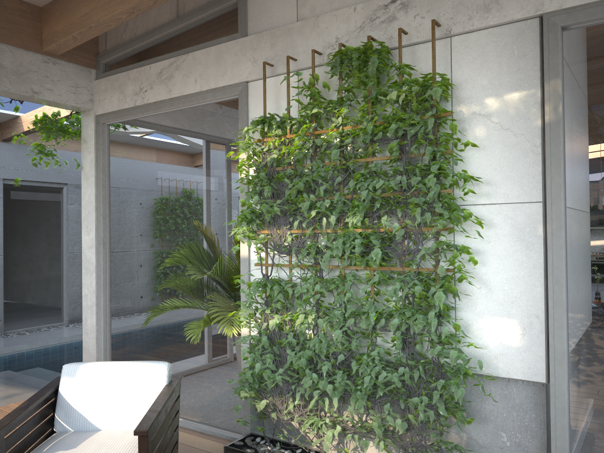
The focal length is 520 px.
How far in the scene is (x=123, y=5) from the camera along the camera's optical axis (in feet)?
12.5

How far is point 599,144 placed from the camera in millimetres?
2592

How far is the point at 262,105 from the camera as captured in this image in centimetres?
377

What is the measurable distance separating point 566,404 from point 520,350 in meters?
0.33

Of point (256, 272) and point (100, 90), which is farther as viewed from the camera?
point (100, 90)

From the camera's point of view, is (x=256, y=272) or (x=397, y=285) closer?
(x=397, y=285)

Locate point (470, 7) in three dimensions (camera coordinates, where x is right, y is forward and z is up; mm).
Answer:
(935, 2895, 1213)

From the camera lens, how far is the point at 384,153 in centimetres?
322

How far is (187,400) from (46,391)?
136 cm

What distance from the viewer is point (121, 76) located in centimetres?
462

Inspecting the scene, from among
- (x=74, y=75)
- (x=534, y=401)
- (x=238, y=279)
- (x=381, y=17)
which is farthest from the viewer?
(x=74, y=75)

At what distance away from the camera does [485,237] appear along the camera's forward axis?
9.07 feet

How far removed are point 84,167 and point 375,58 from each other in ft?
10.3

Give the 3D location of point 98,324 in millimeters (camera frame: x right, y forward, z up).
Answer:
(-1876, 4815, -904)

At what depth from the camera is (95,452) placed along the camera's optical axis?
8.91 feet

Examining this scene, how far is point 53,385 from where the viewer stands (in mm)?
3157

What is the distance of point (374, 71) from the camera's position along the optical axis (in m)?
2.97

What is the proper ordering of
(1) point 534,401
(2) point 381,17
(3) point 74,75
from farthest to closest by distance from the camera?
(3) point 74,75 → (2) point 381,17 → (1) point 534,401

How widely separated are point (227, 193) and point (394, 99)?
1.61m

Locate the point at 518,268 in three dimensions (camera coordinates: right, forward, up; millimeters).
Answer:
(1153, 2782, -221)

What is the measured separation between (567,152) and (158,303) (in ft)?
10.7

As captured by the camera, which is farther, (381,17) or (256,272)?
(256,272)

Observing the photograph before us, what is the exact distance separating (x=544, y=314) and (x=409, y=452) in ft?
3.54
